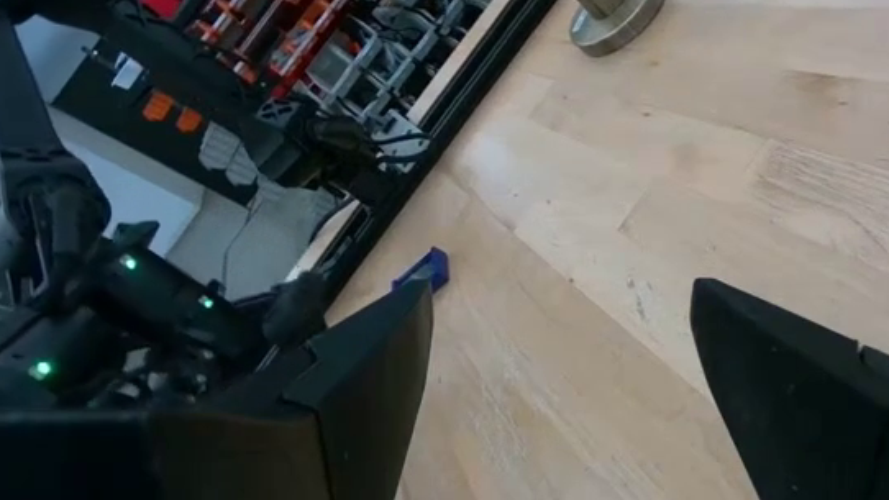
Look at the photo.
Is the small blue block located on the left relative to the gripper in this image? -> yep
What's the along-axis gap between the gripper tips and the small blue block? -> 13.2 inches
